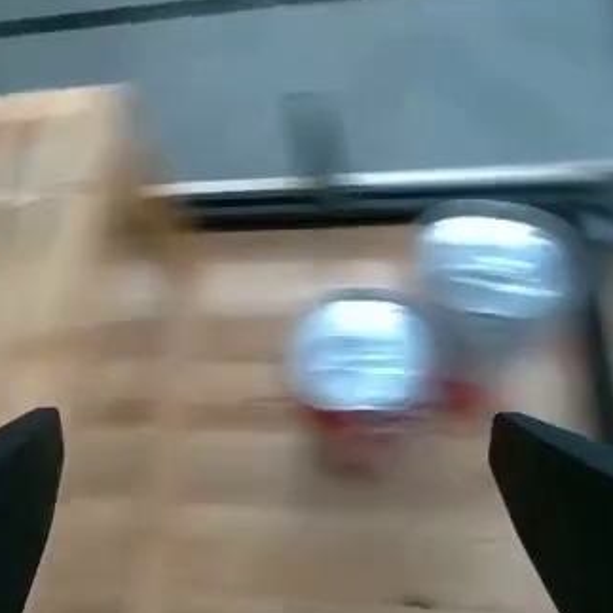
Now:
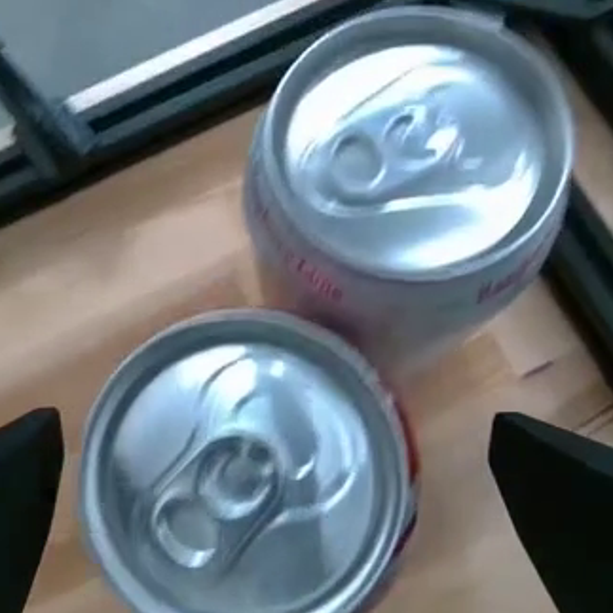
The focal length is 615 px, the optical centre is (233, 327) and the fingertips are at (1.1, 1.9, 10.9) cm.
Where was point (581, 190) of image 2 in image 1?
out of view
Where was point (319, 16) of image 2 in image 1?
[500, 189]
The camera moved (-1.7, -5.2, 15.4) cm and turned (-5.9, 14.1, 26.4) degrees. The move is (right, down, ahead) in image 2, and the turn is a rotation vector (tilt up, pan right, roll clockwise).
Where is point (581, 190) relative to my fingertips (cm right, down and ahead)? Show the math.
Match in image 1: out of view, so can't triangulate
Estimated depth ≈ 21.2 cm
Right of the camera = (x - centre x) × depth / focal length = (581 - 233) × 21.2 / 615 = 12.0 cm
Down from the camera = (y - centre y) × depth / focal length = (190 - 327) × 21.2 / 615 = -4.7 cm
Offset = (right, down, depth) - fingertips = (12.0, -4.7, 21.2) - (1.1, 1.9, 10.9) = (10.9, -6.6, 10.3) cm
If I closed now, would that point be between the fingertips? no
